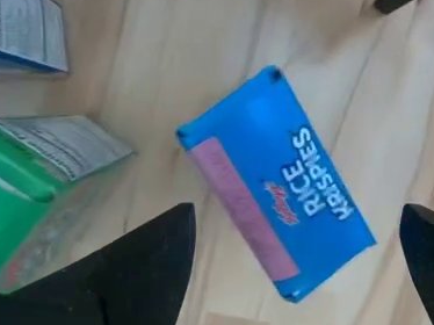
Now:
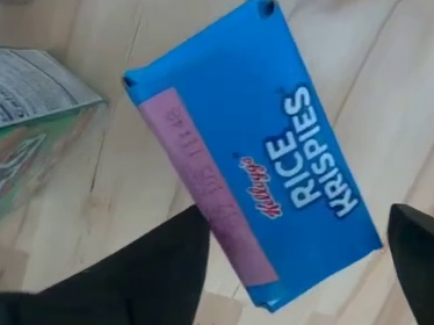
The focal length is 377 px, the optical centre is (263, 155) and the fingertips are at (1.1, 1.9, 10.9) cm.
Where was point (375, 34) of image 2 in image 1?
[356, 78]
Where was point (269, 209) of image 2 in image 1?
[288, 218]
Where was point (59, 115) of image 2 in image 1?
[110, 166]
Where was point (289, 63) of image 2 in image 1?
[293, 112]
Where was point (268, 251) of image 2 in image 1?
[291, 251]
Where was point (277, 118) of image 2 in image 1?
[289, 151]
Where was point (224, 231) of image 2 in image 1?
[256, 239]
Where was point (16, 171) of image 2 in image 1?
[75, 214]
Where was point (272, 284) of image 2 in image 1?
[295, 277]
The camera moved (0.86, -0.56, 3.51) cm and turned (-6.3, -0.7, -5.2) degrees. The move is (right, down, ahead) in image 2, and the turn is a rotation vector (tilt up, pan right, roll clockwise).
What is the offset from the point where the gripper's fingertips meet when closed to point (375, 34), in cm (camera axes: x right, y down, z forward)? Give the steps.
Match in image 1: (356, 78)
Lens distortion: small
With the camera's turn undone = (356, 78) rotated by (6.3, 0.7, 5.2) degrees = (372, 43)
Disparity in y = 43 - 34 = 9 px, too small to triangulate
Depth by eye ~ 20.8 cm
Right of the camera = (x - centre x) * depth / focal length = (375 - 263) * 20.8 / 377 = 6.2 cm
Down from the camera = (y - centre y) * depth / focal length = (34 - 155) * 20.8 / 377 = -6.7 cm
From the fingertips = (right, down, depth) - fingertips = (6.2, -6.7, 20.8) - (1.1, 1.9, 10.9) = (5.1, -8.6, 9.9) cm
If I closed now, would that point be between the fingertips? no
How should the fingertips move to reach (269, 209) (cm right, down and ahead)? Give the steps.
Match in image 1: (288, 218)
Lens distortion: small
With the camera's turn undone = (288, 218) rotated by (6.3, 0.7, 5.2) degrees = (288, 178)
Disparity in y = 178 - 209 = -31 px
Pixels from centre = 178 - 155 = 23 px
Depth = (focal length * move down - pixels from centre * move ahead) / disparity = (377 * (-0.56) - 23 * 3.51) / (-31) = (-211.12 - 80.73) / (-31) = -291.85 / (-31) = 9.4 cm
Right of the camera = (x - centre x) * depth / focal length = (269 - 263) * 9.4 / 377 = 0.1 cm
Down from the camera = (y - centre y) * depth / focal length = (209 - 155) * 9.4 / 377 = 1.3 cm
From the fingertips = (right, down, depth) - fingertips = (0.1, 1.3, 9.4) - (1.1, 1.9, 10.9) = (-1.0, -0.6, -1.5) cm
If I closed now, would that point be between the fingertips? maybe
